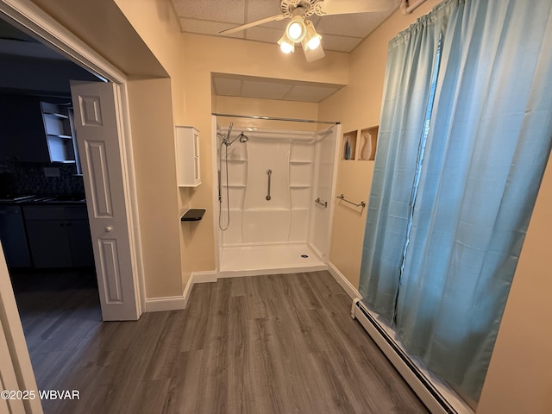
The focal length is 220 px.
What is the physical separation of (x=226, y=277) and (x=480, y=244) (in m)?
2.43

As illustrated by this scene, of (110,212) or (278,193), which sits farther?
(278,193)

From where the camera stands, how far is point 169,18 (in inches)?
64.0

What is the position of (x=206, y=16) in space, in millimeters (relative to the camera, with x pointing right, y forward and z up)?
(-580, 1809, 1590)

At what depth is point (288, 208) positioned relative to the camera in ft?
12.3

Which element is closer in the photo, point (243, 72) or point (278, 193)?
point (243, 72)

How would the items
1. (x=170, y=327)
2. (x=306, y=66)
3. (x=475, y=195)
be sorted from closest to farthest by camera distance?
(x=475, y=195)
(x=170, y=327)
(x=306, y=66)

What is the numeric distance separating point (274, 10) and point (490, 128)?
1.73 m

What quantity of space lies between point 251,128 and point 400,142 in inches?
89.3

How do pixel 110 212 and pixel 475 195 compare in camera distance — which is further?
pixel 110 212

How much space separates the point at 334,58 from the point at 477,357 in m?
2.67

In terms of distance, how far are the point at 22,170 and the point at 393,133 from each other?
169 inches

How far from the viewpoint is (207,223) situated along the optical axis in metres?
2.46

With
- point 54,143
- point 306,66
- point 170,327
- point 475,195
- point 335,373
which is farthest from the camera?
point 54,143

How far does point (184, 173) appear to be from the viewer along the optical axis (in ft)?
6.59

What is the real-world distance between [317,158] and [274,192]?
0.90m

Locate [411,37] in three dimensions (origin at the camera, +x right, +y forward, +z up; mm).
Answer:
(914, 1455, 1140)

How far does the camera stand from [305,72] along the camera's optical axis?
7.43 feet

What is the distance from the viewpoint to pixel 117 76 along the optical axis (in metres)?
1.55

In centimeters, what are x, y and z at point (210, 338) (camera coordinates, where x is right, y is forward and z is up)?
(-54, 179, -109)

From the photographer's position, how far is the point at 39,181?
2.84m

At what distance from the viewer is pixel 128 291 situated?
6.20 feet

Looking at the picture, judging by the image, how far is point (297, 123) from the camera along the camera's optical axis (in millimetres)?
3428
